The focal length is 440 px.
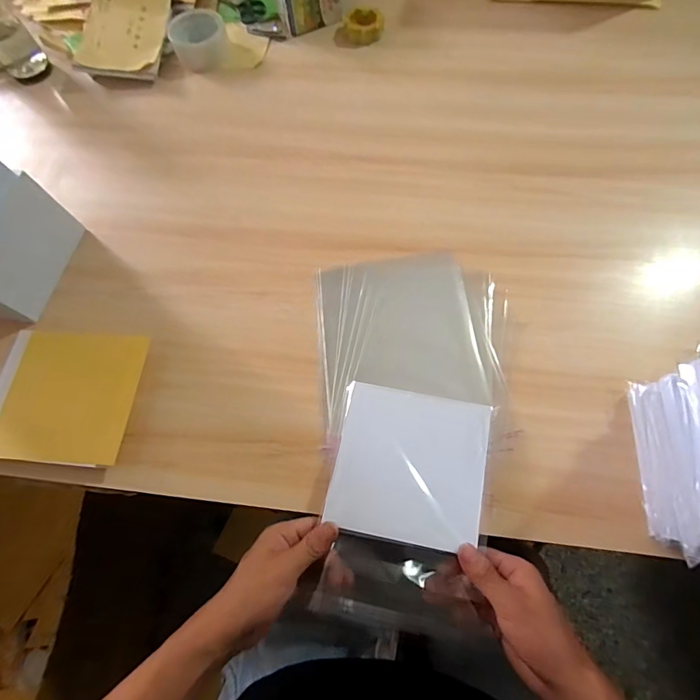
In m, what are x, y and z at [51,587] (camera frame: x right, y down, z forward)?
(-0.613, 0.490, 0.961)

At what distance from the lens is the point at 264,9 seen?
2.608 feet

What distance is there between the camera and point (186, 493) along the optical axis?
494mm

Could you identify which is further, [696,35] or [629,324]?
[696,35]

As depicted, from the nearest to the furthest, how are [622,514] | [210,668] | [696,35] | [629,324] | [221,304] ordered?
[210,668] → [622,514] → [629,324] → [221,304] → [696,35]

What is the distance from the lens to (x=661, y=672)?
103.3cm

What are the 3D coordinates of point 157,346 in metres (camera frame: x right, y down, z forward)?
(-0.228, -0.004, 0.547)

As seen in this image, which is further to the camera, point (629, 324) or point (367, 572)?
point (629, 324)

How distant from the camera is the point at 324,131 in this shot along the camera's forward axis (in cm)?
70.1

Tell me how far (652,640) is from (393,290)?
118.3 centimetres

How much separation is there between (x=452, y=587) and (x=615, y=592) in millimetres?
1000

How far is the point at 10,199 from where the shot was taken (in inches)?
21.74

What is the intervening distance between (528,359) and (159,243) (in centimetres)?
52.0

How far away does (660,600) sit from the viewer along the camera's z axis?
1094 millimetres

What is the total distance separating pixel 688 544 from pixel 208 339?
53.8 cm

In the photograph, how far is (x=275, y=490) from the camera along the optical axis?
0.484 m

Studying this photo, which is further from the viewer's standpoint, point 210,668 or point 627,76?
point 627,76

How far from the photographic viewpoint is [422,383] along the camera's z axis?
1.698 ft

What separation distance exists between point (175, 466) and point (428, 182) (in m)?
0.518

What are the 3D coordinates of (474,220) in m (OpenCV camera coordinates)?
(0.182, -0.189, 0.636)

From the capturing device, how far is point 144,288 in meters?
0.597

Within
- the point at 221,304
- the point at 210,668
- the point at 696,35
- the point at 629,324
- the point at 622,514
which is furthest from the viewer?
the point at 696,35

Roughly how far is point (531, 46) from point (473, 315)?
53.6 cm
